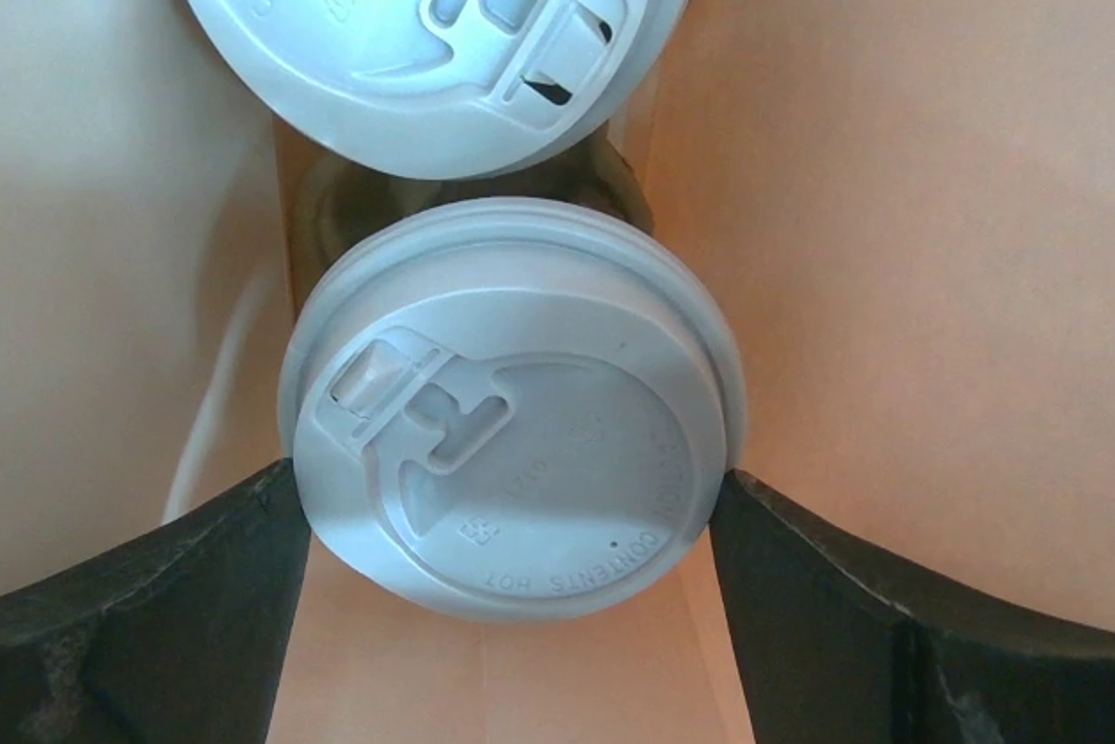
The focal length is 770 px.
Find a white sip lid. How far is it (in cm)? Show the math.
Location: (509, 394)
Edges: (280, 408), (744, 408)
Span in pixels = 744 - 280 = 464 px
Actual span ≈ 8.2 cm
Depth = focal length * actual span / span in pixels = 770 * 8.2 / 464 = 13.6 cm
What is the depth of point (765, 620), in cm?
11.2
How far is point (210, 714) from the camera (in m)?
0.099
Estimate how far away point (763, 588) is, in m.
0.113
